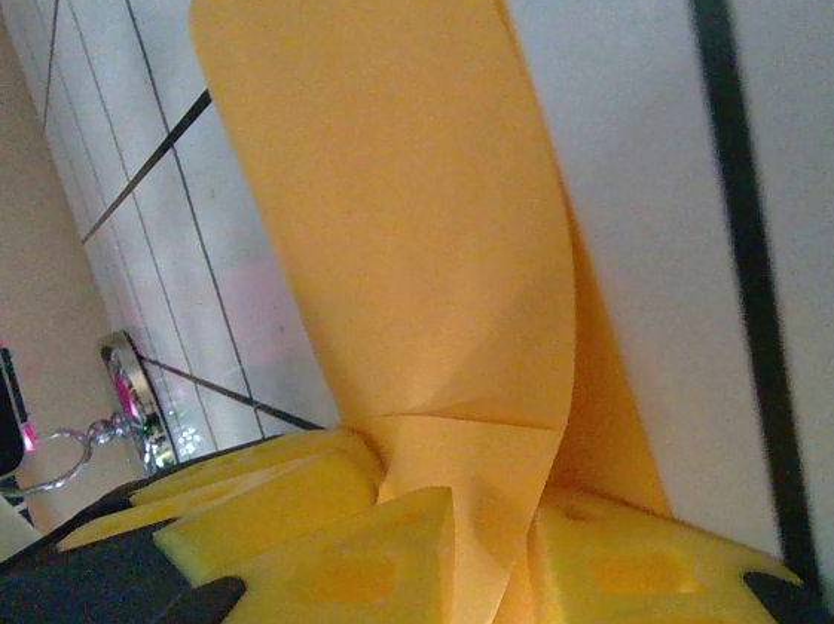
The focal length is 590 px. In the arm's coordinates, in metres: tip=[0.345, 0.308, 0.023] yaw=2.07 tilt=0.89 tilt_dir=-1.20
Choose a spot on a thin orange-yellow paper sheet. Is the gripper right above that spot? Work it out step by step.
Thin orange-yellow paper sheet: pixel (372, 88)
Going straight down, the gripper lands at: (511, 502)
Gap right in the image ≈ -0.036 m
Gap up in the image ≈ 0.064 m
Image right, in the arm's axes = (cos(yaw), sin(yaw)) = (cos(2.07), sin(2.07)) = (-0.479, 0.878)
Image up, in the arm's axes = (-sin(yaw), cos(yaw)) = (-0.878, -0.479)
Move = gap right × image right + gap up × image up = -0.036 × (-0.479, 0.878) + 0.064 × (-0.878, -0.479) = (-0.039, -0.062) m
Goal = tip + move = (0.345, 0.308) + (-0.039, -0.062) = (0.306, 0.246) m
Length of the move = √((-0.039)² + (-0.062)²) = 0.073 m
Lined up (within 0.02 m)? 0.073 ≥ 0.02, so no
